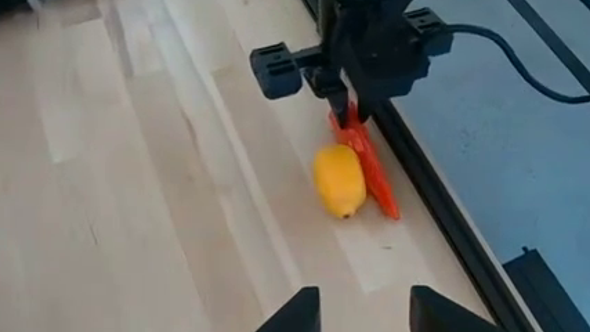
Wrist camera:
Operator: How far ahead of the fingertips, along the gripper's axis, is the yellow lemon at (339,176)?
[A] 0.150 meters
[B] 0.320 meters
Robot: [B]
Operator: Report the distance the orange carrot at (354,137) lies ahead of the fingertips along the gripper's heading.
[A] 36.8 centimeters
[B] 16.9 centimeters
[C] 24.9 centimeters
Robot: [A]
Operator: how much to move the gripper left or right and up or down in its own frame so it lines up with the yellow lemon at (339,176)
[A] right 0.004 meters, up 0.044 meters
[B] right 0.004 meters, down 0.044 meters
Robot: [B]
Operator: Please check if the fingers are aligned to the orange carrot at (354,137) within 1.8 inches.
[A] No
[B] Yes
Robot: [B]
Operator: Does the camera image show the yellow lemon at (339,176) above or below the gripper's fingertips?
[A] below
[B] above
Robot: [B]
